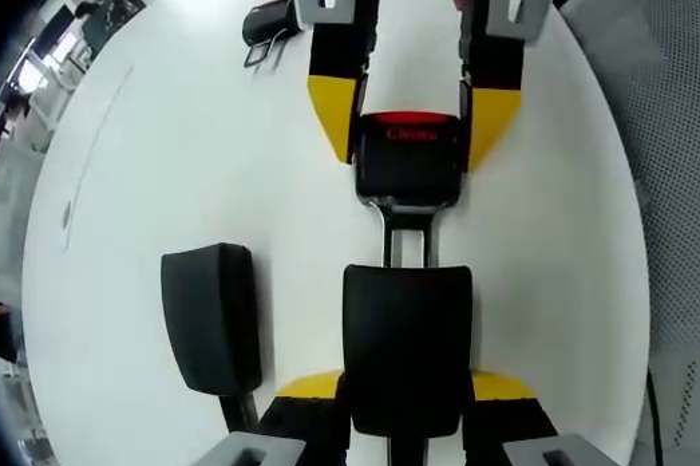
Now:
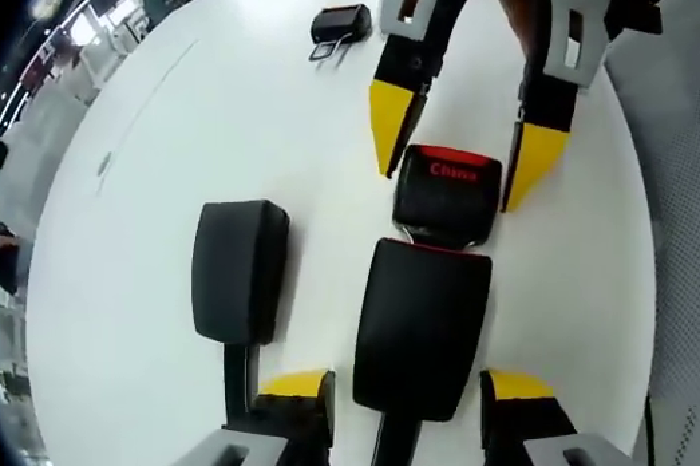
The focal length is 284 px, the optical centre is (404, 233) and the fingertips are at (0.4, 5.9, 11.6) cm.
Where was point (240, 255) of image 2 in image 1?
[207, 308]
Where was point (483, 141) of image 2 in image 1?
[436, 104]
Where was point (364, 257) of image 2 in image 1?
[336, 274]
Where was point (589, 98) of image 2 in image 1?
[546, 51]
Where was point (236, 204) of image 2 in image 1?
[192, 252]
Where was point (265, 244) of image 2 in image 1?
[230, 289]
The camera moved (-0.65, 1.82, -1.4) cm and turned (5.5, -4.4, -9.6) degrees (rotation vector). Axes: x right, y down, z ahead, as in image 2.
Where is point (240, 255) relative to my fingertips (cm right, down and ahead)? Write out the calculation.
Same point in image 1: (207, 308)
Lens distortion: too large to triangulate
Depth by eye ≈ 12.0 cm
Right of the camera ≈ -7.9 cm
Down from the camera ≈ 1.1 cm
From the fingertips = (right, down, depth) - fingertips = (-7.9, 1.1, 12.0) - (0.4, 5.9, 11.6) = (-8.3, -4.8, 0.4) cm
Would the fingertips close on that exact spot? no
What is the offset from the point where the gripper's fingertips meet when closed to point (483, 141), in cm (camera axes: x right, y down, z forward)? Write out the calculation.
Same point in image 1: (436, 104)
Lens distortion: small
With the camera's turn undone = (436, 104) rotated by (-5.5, 4.4, 9.6) degrees = (475, 143)
Disparity in x = 475 - 483 = -8 px, too small to triangulate
Depth by eye ≈ 16.5 cm
Right of the camera ≈ 4.9 cm
Down from the camera ≈ -5.7 cm
From the fingertips = (right, down, depth) - fingertips = (4.9, -5.7, 16.5) - (0.4, 5.9, 11.6) = (4.5, -11.6, 4.9) cm
Would the fingertips close on that exact spot? no
